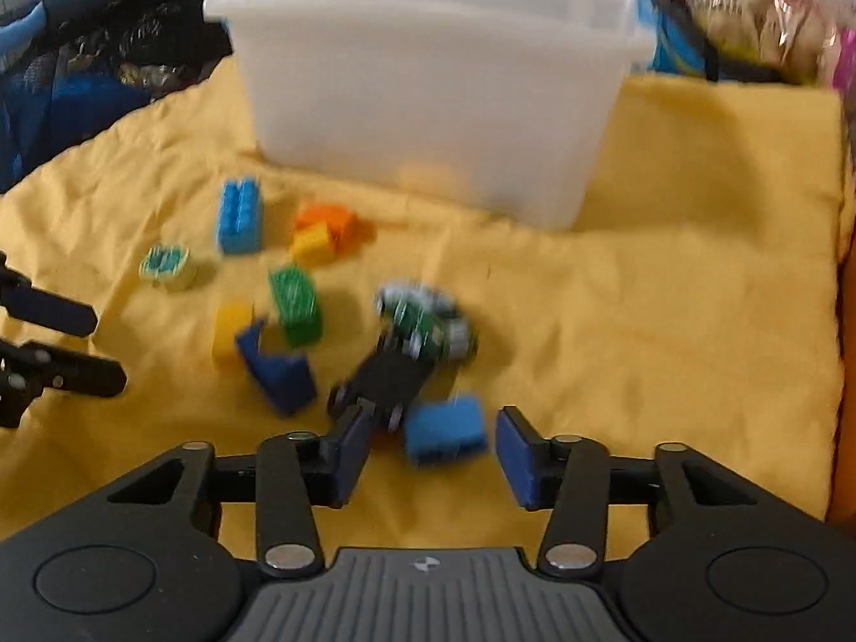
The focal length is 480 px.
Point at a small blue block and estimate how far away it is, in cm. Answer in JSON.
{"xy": [444, 430], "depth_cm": 17.8}
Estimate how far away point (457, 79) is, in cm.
23.0
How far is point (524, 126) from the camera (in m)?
0.241
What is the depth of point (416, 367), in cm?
19.9
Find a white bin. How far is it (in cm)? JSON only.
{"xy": [432, 84], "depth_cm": 23.7}
